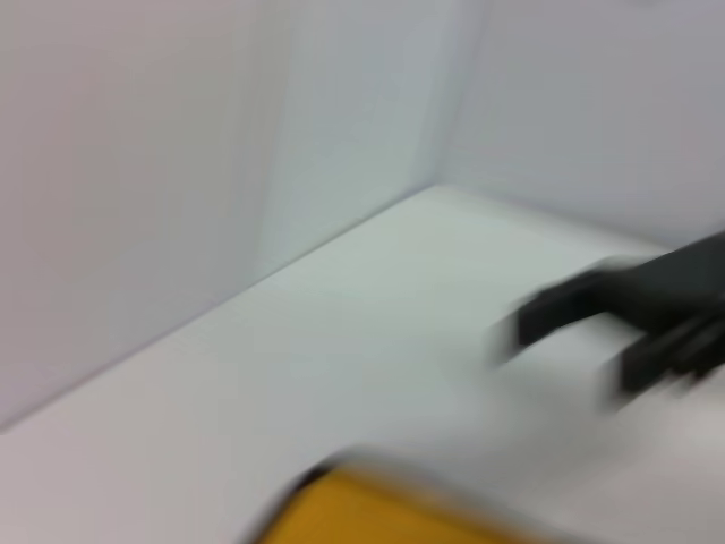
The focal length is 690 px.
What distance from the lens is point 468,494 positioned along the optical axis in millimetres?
419

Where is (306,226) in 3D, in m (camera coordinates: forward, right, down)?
(0.652, -0.046, -0.046)

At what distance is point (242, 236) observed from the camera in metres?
0.568

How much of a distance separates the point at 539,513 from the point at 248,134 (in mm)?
329

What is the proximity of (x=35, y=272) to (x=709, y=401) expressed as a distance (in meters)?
0.488

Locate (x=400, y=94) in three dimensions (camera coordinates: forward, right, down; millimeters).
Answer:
(712, 47, -186)

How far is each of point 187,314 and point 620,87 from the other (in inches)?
22.30

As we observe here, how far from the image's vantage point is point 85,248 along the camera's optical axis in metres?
0.425

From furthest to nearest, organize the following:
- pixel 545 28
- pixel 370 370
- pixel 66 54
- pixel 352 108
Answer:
pixel 545 28 → pixel 352 108 → pixel 370 370 → pixel 66 54

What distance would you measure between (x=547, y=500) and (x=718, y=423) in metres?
0.179

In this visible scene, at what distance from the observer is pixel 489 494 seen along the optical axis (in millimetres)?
422

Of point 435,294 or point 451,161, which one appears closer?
point 435,294

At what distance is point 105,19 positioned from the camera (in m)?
0.368

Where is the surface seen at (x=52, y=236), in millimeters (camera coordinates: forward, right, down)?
(399, -173, -22)

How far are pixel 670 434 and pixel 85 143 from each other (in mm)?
432

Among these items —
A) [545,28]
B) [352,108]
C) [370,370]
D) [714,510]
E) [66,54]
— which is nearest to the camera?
[66,54]

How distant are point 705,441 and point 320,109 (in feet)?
1.286

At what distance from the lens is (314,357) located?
52.7cm

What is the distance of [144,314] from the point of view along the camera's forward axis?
498mm

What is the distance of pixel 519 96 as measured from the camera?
0.849 m

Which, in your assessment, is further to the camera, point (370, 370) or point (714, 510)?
point (370, 370)

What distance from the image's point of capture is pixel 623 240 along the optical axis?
818 mm

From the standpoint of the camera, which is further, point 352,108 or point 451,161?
point 451,161
